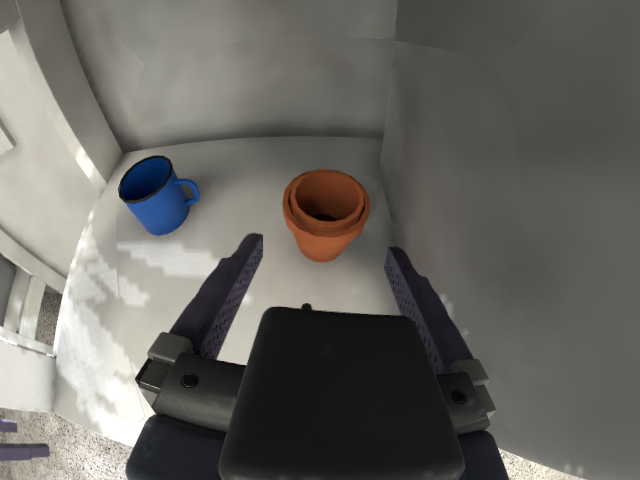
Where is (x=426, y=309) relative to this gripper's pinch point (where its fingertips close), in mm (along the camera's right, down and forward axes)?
(43, 23, -64)

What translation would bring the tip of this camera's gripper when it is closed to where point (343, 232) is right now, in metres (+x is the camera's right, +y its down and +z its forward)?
(0.018, -0.014, 0.068)

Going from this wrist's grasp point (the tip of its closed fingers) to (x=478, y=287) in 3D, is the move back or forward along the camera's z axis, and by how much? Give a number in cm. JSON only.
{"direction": "back", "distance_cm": 2.7}

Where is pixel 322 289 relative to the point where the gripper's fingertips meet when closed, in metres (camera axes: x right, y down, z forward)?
(0.000, 0.049, 0.124)

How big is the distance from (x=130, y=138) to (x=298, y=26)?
1.247ft

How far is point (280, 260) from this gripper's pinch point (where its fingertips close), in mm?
149

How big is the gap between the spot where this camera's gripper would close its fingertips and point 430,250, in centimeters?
10.7

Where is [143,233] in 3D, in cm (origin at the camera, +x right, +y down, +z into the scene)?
(-25.2, -0.9, 31.2)

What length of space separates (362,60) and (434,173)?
256mm

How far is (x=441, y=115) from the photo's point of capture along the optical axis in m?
0.166

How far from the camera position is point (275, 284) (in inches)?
11.48

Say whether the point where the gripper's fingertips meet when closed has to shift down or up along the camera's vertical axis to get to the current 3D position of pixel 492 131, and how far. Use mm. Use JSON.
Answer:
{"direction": "up", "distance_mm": 67}

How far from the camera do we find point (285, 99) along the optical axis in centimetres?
38.3

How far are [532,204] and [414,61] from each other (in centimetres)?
17.8

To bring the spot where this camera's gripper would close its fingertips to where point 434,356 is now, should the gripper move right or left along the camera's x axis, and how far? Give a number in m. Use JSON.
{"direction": "right", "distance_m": 0.038}

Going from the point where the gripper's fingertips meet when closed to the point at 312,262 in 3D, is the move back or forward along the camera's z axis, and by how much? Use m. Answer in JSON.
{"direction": "forward", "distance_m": 0.140}

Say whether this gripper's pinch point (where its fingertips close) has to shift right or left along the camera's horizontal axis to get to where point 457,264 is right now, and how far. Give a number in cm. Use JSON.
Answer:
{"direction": "right", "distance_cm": 9.6}

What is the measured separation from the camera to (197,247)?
30.8 cm

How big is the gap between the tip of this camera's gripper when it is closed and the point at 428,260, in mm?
111

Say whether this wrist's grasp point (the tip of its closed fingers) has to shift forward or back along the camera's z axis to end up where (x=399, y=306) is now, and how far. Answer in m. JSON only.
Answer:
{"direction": "back", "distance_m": 0.040}
